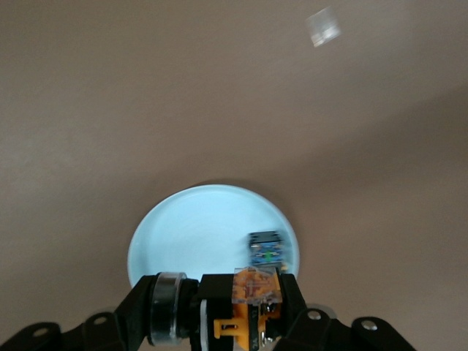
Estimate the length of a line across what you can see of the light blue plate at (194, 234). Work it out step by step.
True size ≈ 16.8 cm
Edge pixels: (132, 238), (291, 228)
Size in pixels = √((291 − 132)² + (238 − 228)²) = 159 px
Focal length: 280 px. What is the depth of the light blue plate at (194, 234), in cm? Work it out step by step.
Depth = focal length × true size ÷ size in pixels = 280 × 16.8 ÷ 159 = 29.6 cm
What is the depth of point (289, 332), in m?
0.097
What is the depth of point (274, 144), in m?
0.307
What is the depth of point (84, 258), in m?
0.315
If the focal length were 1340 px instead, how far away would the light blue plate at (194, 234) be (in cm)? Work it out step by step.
Depth = focal length × true size ÷ size in pixels = 1340 × 16.8 ÷ 159 = 141.6 cm
